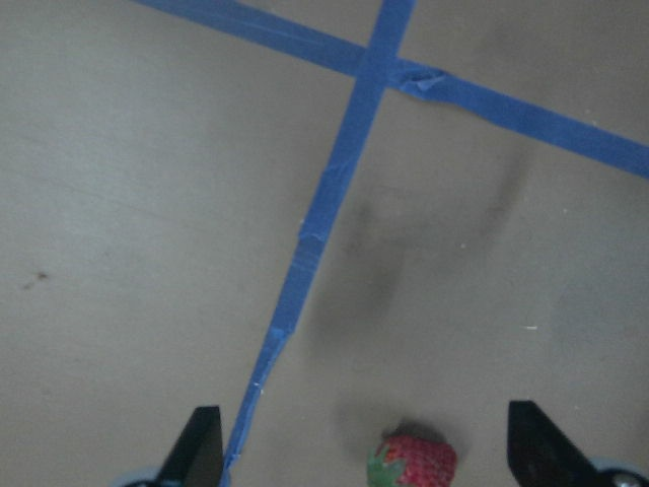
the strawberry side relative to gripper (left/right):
right
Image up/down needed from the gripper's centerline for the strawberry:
down
